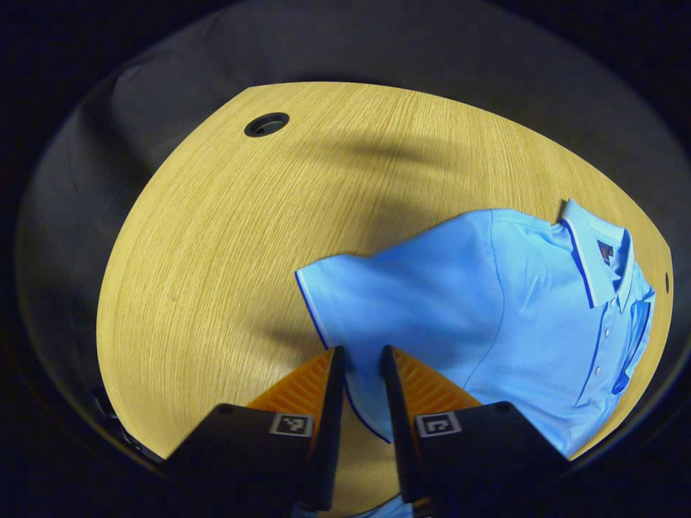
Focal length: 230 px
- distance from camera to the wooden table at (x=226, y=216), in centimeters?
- Roughly 18.9 centimeters
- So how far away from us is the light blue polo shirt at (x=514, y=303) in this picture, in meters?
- Roughly 0.140 meters
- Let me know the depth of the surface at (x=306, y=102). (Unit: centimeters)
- Roughly 24.0 centimeters
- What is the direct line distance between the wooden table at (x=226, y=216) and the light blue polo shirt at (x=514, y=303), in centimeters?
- Roughly 25.9 centimeters
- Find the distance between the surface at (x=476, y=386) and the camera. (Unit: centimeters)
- Roughly 12.2 centimeters
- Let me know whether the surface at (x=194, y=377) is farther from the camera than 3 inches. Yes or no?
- Yes
